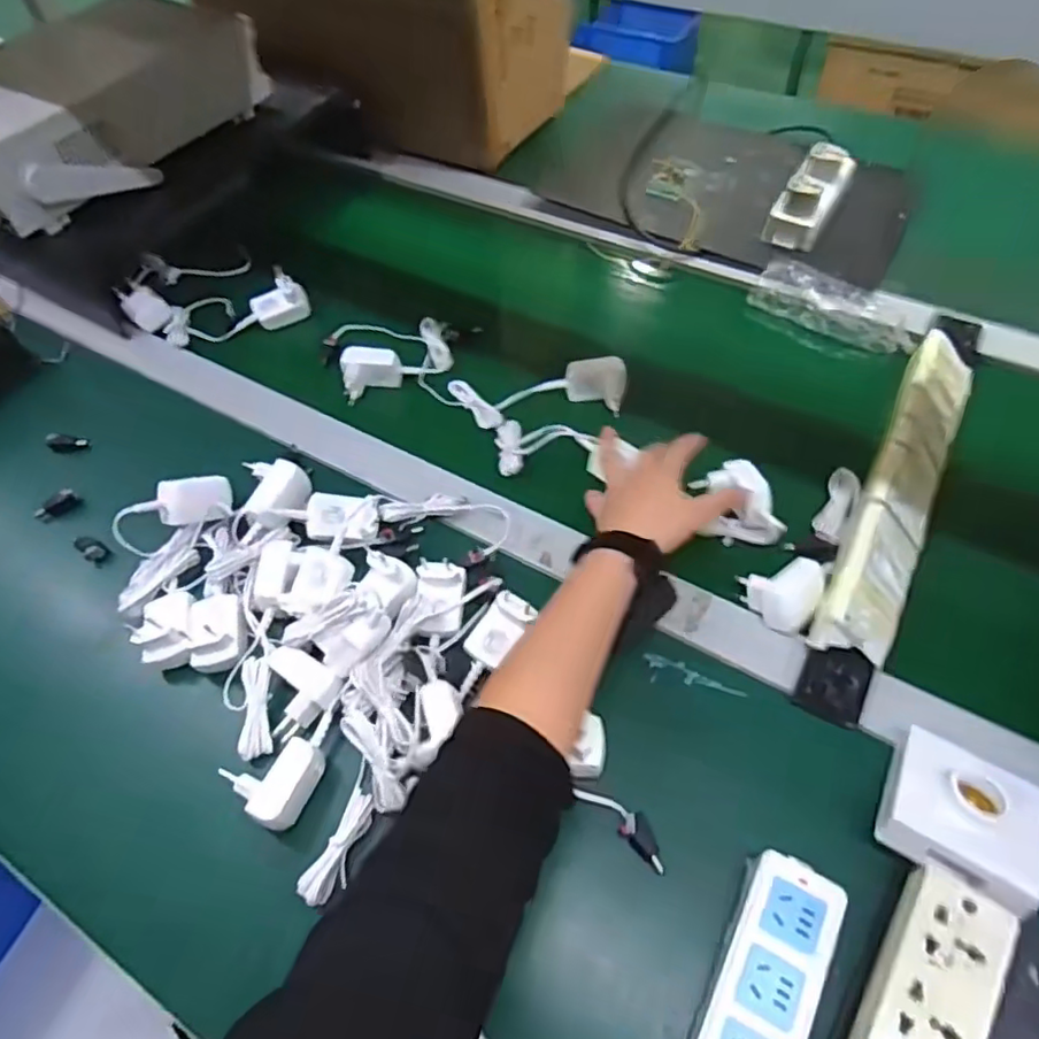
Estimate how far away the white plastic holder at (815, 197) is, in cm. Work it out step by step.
Opposite edges: (838, 145), (780, 248)
Real span ≈ 14.3 cm
Span in the image = √((838 − 780)² + (248 − 145)²) = 118 px
Focal length ≈ 690 px
Distance = focal length × real span ÷ span in the image = 690 × 14.3 ÷ 118 = 83.6 cm
